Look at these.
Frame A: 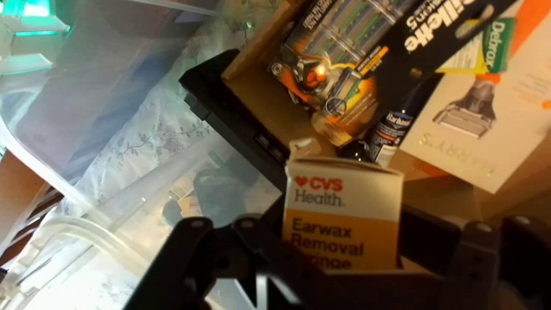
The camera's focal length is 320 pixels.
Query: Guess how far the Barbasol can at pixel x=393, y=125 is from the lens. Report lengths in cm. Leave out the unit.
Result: 34
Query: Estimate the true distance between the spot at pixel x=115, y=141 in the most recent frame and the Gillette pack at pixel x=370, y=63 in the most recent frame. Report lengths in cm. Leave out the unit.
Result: 44
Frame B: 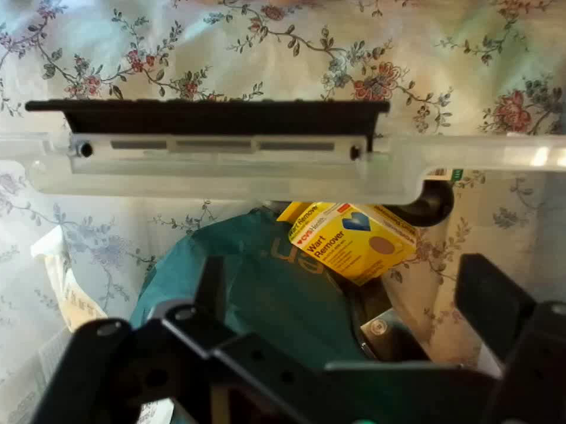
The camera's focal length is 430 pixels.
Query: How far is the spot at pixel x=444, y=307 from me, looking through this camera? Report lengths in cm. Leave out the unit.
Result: 47
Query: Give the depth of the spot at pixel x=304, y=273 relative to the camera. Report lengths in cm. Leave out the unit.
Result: 41
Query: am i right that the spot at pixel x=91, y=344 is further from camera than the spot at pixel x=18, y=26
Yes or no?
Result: no
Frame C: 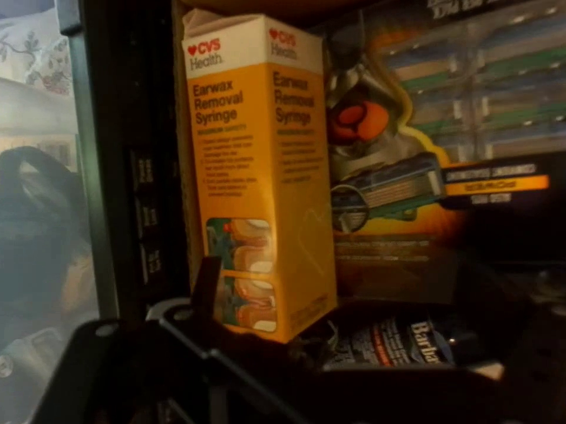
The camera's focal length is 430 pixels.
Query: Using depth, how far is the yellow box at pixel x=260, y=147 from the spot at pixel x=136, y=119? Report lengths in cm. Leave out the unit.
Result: 5
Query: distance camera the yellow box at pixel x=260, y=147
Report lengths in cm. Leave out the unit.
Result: 17
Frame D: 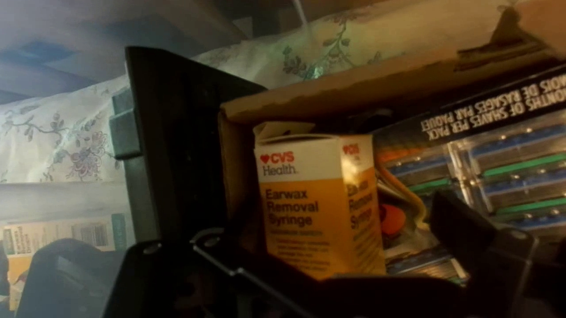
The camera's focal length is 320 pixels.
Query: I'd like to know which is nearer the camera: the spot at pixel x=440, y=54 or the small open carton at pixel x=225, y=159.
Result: spot at pixel x=440, y=54
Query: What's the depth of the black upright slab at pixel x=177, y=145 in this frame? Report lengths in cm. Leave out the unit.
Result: 13
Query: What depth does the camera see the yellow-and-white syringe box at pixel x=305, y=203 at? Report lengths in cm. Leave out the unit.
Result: 13
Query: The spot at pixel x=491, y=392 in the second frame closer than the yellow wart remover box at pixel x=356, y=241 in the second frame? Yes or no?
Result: yes
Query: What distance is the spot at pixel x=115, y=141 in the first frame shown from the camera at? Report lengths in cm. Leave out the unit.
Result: 54
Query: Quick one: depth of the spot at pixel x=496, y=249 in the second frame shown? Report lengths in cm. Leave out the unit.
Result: 44
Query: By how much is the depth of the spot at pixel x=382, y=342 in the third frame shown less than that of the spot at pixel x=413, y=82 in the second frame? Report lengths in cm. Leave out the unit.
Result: 19
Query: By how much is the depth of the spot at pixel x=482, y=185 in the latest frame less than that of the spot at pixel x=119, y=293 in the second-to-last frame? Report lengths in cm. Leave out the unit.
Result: 3
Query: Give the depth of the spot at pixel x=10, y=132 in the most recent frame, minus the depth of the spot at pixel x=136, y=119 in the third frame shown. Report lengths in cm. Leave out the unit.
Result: 15
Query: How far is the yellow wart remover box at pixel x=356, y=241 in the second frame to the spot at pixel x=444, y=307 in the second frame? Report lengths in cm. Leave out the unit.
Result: 14
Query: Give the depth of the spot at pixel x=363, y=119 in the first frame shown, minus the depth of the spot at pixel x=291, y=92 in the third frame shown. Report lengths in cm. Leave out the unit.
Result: 16
